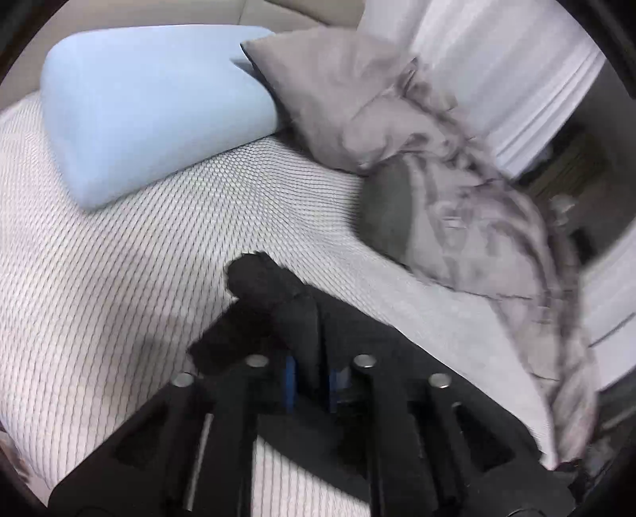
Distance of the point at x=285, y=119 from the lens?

45.7 centimetres.

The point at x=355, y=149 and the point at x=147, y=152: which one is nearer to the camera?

The point at x=147, y=152.

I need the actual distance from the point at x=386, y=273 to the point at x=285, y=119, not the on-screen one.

36.9 centimetres.

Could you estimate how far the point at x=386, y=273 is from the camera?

41.9 centimetres.

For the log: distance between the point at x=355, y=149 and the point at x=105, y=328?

51.4 centimetres.

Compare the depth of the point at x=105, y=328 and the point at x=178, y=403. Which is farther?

The point at x=105, y=328.

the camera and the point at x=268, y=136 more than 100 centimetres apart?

No.

